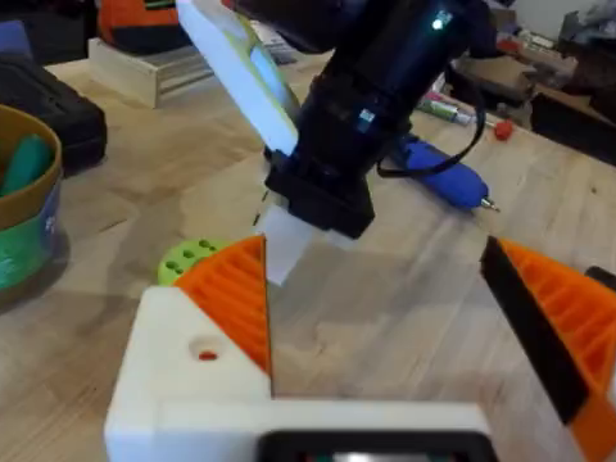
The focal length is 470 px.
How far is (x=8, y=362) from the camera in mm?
277

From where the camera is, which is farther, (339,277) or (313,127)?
(339,277)

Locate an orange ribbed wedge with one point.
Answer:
(232,302)

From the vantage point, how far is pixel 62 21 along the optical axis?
292.9 cm

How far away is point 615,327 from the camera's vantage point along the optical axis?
129mm

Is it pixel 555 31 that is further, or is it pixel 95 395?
pixel 555 31

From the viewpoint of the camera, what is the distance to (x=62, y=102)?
0.420 meters

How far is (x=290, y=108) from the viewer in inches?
11.22

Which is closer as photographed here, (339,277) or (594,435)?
(594,435)

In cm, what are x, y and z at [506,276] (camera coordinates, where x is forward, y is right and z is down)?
(16.4, 6.7, 1.5)

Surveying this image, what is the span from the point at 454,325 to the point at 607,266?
0.879ft

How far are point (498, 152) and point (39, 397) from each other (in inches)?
28.31

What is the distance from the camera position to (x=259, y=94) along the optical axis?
9.65 inches

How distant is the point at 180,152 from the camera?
0.523 meters

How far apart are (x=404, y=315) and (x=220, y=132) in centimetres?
32.5

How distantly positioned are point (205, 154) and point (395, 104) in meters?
0.324

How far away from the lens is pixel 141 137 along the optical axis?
0.526 metres

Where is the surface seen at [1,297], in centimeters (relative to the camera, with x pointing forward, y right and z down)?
(29.2, -20.2, 4.4)
